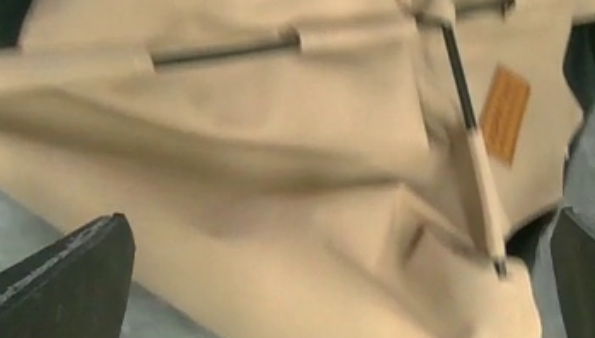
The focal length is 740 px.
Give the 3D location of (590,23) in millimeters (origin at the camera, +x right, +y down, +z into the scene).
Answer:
(212, -105, 513)

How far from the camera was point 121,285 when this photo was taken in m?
0.146

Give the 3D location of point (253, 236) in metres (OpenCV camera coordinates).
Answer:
(-0.020, 0.031, 0.346)

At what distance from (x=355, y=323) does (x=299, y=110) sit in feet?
0.358

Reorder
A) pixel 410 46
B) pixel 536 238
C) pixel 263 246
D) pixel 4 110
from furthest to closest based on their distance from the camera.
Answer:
pixel 536 238
pixel 410 46
pixel 263 246
pixel 4 110

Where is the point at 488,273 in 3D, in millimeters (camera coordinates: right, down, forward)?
(106, 58, 405)

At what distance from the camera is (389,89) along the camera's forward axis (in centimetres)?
40.5

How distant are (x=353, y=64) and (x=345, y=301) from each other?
0.124m

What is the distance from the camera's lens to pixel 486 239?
1.367ft

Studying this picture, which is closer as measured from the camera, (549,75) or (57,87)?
(57,87)

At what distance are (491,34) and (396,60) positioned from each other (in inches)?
4.06

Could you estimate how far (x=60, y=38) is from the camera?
0.324 meters

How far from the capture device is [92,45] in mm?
329

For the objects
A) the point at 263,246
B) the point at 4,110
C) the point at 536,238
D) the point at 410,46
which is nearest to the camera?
the point at 4,110

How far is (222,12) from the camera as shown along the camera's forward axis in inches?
13.94

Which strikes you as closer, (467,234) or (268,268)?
(268,268)

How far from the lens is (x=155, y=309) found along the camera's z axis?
0.409 meters

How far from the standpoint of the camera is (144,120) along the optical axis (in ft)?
1.114

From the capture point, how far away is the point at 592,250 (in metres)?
0.122

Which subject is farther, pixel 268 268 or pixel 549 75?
pixel 549 75

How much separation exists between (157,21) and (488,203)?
20.9 cm

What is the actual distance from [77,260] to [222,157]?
0.807ft

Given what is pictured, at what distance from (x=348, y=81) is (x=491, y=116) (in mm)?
134
